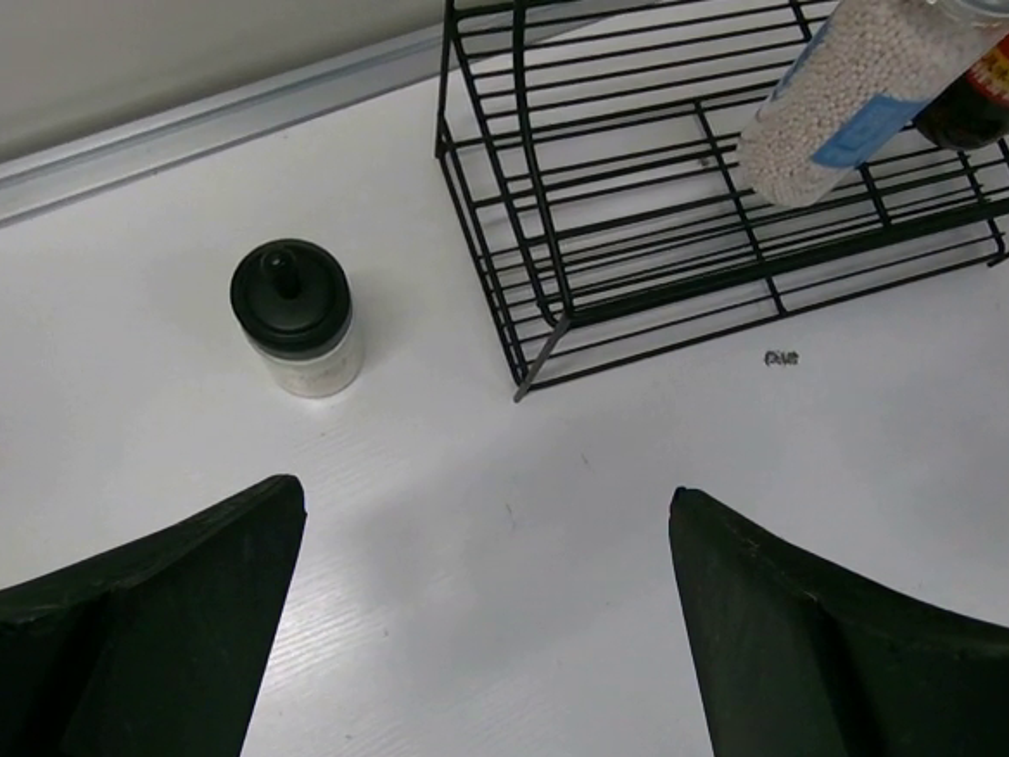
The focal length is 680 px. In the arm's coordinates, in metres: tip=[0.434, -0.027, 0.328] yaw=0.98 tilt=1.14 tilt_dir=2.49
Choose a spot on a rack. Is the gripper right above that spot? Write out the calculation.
Rack: at (622, 246)
Where the gripper would land: (437, 562)
Gap right in the picture ≈ 0.129 m
Gap up in the picture ≈ 0.235 m
Picture right, in the arm's axes = (cos(yaw), sin(yaw)) = (cos(0.98), sin(0.98)) = (0.557, 0.830)
Picture up, in the arm's axes = (-sin(yaw), cos(yaw)) = (-0.830, 0.557)
Move = gap right * picture right + gap up * picture up = 0.129 * (0.557, 0.830) + 0.235 * (-0.830, 0.557) = (-0.123, 0.238) m
Goal = tip + move = (0.434, -0.027) + (-0.123, 0.238) = (0.311, 0.211) m
Length of the move = sqrt((-0.123)^2 + 0.238^2) = 0.268 m
Lined up (within 0.02 m)? 0.268 >= 0.02, so no
